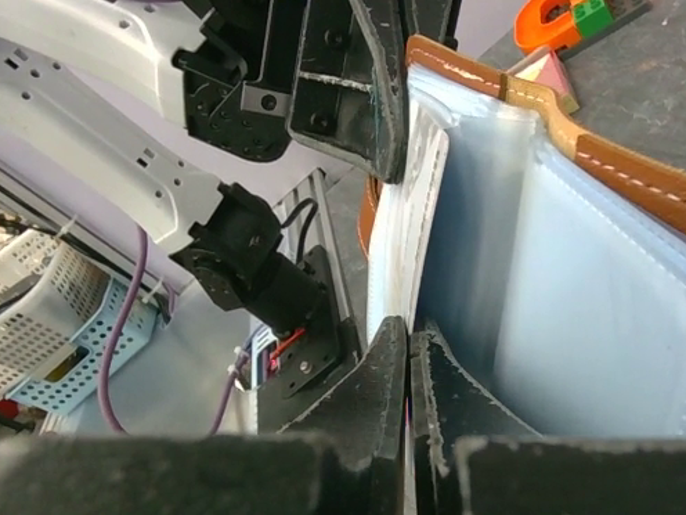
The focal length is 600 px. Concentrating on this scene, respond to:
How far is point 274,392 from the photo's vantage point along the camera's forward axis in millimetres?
543

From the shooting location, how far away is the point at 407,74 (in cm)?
16.7

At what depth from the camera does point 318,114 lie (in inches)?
8.43

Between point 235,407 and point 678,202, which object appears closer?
point 678,202

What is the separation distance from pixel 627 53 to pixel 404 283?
464mm

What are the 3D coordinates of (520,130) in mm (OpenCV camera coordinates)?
(40, -28, 129)

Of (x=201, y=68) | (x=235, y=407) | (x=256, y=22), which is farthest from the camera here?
(x=235, y=407)

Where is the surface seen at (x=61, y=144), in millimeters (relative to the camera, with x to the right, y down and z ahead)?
(-201, -82, 459)

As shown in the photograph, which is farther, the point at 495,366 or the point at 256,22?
the point at 256,22

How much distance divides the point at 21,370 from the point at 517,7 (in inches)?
32.03

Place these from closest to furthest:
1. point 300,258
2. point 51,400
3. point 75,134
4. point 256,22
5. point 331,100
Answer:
point 331,100, point 256,22, point 75,134, point 300,258, point 51,400

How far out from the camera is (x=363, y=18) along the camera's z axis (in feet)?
0.609

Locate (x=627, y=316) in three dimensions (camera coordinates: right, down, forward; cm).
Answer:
(5.1, 1.0, 10.1)

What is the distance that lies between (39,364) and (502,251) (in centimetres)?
85.1

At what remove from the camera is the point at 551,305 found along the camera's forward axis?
12.0cm

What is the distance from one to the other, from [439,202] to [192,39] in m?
0.249

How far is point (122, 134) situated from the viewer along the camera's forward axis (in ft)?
1.551

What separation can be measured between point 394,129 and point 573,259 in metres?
0.070

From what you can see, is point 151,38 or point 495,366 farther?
point 151,38

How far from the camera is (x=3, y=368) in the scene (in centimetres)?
84.5

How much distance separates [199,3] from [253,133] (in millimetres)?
74

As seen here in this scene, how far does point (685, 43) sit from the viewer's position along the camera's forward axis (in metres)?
0.452

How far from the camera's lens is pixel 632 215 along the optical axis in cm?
10.3
